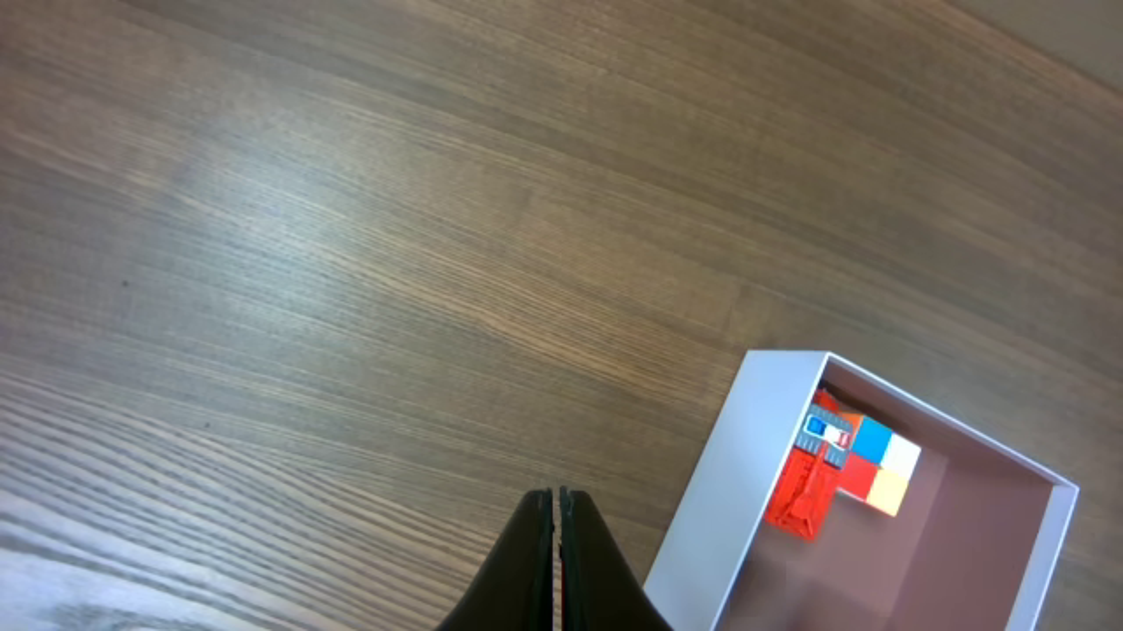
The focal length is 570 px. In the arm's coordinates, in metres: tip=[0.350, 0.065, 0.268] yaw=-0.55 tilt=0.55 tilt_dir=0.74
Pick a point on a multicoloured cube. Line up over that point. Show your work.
Multicoloured cube: at (883, 458)
Going straight down, the gripper lands at: (487, 399)
Offset right in the picture ≈ 0.247 m
Offset up in the picture ≈ -0.035 m
Picture right, in the arm's axes = (cos(yaw), sin(yaw)) = (cos(-0.55), sin(-0.55)) = (0.853, -0.523)
Picture up, in the arm's axes = (-sin(yaw), cos(yaw)) = (0.523, 0.853)
Move = offset right · picture right + offset up · picture up = 0.247 · (0.853, -0.523) + (-0.035) · (0.523, 0.853) = (0.192, -0.159) m
Goal = tip + move = (0.350, 0.065) + (0.192, -0.159) = (0.542, -0.094) m
Length of the move = √(0.192² + (-0.159)²) = 0.249 m
Lined up before moving (within 0.02 m)? 0.249 ≥ 0.02, so no
